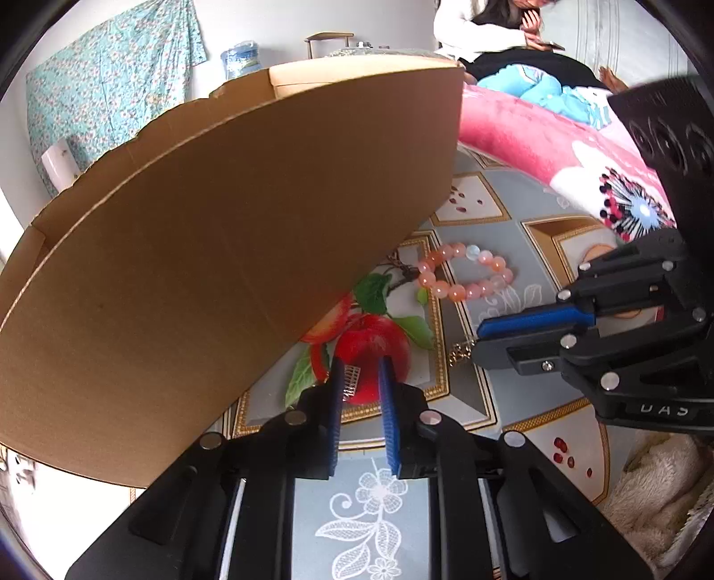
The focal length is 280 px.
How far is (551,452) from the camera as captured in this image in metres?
0.095

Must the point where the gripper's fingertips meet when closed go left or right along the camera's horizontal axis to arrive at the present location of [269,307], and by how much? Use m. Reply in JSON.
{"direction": "left", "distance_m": 0.037}

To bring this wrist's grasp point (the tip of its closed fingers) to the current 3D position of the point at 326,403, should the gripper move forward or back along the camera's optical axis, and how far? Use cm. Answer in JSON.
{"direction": "back", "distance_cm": 3.9}

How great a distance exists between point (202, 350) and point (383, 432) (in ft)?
0.280

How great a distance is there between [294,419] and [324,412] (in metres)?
0.012

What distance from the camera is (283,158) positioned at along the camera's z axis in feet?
0.247

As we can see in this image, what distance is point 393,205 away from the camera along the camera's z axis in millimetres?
147

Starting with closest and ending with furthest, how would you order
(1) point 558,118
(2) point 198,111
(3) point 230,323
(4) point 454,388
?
(3) point 230,323 → (4) point 454,388 → (2) point 198,111 → (1) point 558,118

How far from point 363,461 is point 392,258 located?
0.403 ft

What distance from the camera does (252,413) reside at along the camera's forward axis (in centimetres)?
12.4

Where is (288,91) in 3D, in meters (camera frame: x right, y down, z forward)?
(-0.074, -0.223, 0.223)

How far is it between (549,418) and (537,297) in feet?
0.258

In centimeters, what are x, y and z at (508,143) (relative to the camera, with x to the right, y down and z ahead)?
(19.5, -20.2, 27.3)

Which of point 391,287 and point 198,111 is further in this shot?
point 198,111

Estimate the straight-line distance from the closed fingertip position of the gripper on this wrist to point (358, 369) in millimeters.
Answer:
5

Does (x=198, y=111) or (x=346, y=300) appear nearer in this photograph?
(x=346, y=300)

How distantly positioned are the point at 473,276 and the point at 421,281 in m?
0.037

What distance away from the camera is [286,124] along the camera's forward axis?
6.8 centimetres

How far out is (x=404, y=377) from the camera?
13.1cm

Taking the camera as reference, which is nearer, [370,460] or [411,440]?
[411,440]

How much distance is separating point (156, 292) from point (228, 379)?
0.203 ft

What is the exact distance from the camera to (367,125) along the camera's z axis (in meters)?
0.094

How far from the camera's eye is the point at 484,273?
0.163 meters

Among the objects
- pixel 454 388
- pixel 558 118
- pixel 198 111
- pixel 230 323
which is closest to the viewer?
pixel 230 323

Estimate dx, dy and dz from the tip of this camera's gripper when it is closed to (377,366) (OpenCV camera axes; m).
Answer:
(0.010, -0.002, 0.005)

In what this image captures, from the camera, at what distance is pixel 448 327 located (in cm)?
14.5

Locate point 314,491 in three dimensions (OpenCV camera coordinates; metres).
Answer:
(-0.019, 0.085, 0.101)
